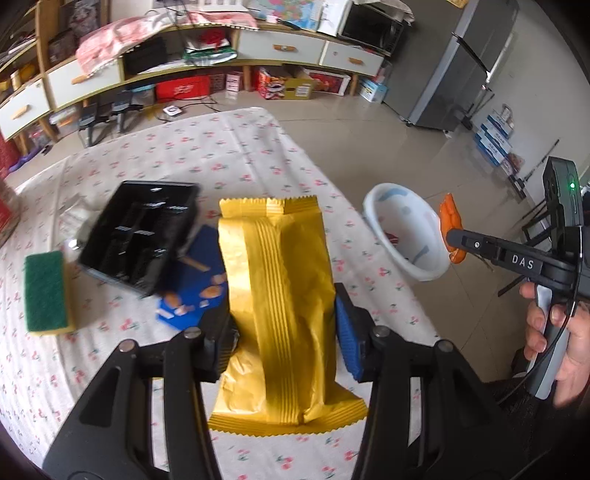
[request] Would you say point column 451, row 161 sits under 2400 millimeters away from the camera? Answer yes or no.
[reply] Yes
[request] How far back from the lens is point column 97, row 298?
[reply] 168 millimeters
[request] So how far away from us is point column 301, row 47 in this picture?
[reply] 896 millimeters
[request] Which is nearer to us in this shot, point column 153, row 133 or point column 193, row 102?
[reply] Point column 153, row 133
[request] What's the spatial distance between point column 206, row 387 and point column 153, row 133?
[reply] 364 millimeters
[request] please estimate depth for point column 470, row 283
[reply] 708 millimeters
